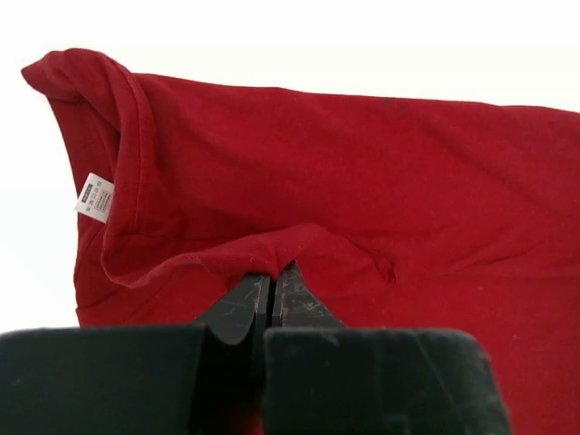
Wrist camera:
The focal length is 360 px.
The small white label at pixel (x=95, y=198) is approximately 1.8 cm in width.
